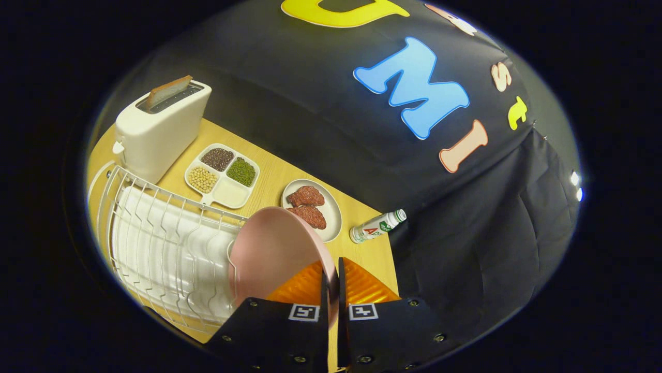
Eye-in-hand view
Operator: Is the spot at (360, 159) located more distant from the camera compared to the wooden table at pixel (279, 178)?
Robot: yes
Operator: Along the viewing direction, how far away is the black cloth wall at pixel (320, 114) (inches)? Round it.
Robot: 18 inches
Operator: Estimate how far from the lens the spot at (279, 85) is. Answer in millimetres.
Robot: 354 millimetres
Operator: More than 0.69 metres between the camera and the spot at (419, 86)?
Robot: no
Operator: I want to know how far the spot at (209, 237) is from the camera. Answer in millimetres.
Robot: 241 millimetres
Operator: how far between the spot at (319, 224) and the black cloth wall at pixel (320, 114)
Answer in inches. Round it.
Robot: 14 inches
